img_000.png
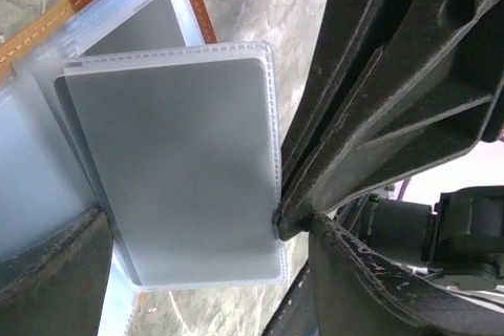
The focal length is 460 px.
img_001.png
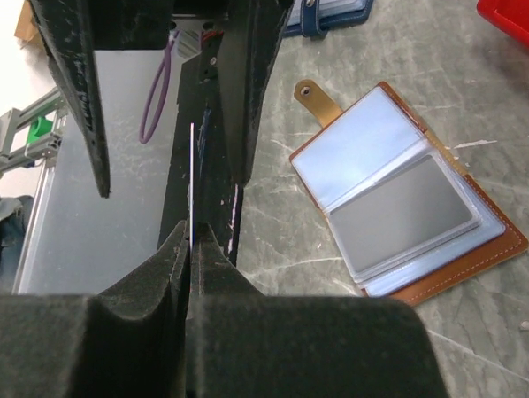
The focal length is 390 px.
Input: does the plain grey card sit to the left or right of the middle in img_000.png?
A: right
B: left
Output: B
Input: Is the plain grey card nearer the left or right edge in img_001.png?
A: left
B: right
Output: B
